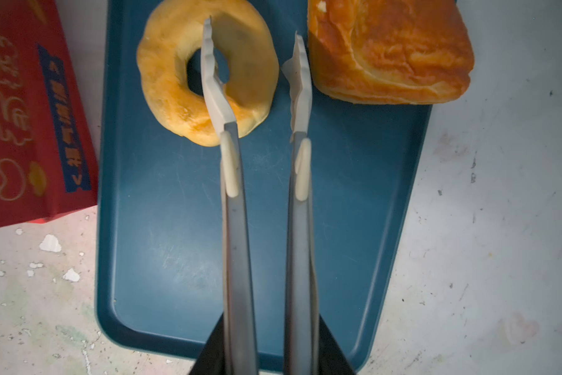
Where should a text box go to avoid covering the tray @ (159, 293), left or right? right
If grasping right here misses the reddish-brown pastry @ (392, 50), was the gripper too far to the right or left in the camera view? left
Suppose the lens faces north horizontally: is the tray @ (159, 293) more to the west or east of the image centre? west
